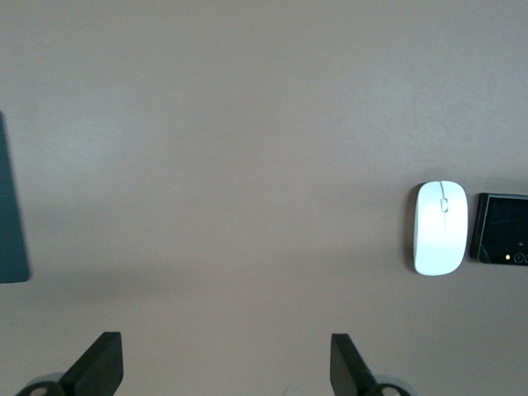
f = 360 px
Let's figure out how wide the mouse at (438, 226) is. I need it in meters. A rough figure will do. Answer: 0.06 m
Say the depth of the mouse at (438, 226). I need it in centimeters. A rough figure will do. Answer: 40 cm
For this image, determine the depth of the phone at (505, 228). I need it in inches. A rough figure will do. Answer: 16 in
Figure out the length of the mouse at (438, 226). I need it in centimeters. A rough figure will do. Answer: 11 cm
